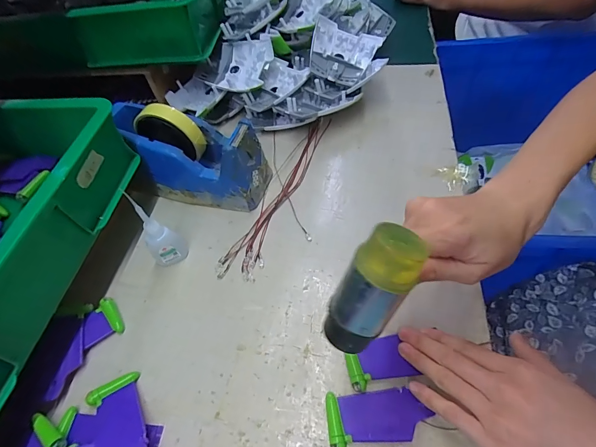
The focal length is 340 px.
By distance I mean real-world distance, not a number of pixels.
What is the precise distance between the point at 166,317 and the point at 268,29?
0.427 metres

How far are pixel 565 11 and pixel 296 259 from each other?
669mm

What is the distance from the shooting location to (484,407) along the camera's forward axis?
0.241 m

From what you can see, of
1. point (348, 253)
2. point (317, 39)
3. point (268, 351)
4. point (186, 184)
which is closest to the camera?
point (268, 351)

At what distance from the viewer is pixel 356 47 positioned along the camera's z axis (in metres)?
0.502

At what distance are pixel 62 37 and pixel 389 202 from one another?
476 millimetres

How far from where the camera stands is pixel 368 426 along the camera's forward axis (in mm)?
276

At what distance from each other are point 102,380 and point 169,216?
0.625ft

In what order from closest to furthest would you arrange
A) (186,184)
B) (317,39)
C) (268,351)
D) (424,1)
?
(268,351) → (186,184) → (317,39) → (424,1)

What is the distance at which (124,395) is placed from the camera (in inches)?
12.00

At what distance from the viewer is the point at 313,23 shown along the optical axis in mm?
487

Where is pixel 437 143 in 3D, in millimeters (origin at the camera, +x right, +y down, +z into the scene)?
(190, -109, 463)

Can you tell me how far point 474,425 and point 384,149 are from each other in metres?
0.335

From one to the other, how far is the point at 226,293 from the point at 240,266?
32mm

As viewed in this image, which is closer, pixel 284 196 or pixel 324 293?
pixel 324 293

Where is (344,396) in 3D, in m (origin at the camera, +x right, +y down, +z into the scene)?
(0.040, 0.149, 0.291)

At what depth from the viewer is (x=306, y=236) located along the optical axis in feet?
1.290

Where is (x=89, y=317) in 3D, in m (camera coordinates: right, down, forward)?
(-0.214, 0.097, 0.348)

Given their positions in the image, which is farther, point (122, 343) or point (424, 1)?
point (424, 1)

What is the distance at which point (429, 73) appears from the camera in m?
0.549

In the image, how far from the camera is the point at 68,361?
0.322 m

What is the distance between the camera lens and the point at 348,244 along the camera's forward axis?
383 mm

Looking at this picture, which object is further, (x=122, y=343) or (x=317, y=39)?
(x=317, y=39)
